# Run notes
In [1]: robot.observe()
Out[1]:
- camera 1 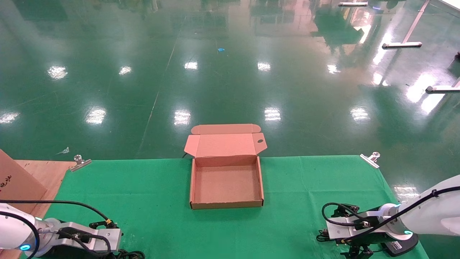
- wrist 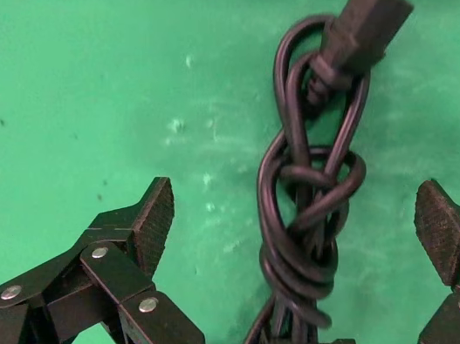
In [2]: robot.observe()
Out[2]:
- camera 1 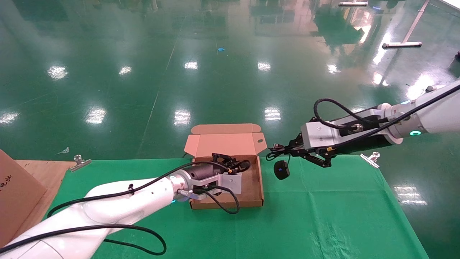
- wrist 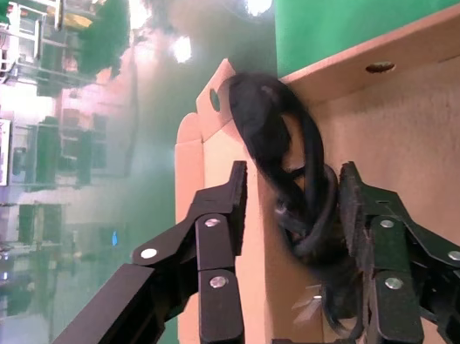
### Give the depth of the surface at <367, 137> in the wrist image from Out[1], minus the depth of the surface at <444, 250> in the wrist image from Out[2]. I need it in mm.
75

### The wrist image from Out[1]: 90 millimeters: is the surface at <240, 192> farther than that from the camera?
yes

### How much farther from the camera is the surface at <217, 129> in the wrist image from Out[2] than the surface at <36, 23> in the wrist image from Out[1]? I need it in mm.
229

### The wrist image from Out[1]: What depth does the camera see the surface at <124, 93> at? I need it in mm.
193

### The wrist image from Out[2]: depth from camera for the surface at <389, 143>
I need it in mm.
252

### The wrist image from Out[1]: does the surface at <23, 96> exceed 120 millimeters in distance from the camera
yes

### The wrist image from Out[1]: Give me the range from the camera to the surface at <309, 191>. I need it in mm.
164

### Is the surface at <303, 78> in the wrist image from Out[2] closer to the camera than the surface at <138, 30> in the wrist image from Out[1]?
no

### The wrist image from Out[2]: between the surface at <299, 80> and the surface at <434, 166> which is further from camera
surface at <299, 80>

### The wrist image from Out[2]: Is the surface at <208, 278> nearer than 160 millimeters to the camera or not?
yes

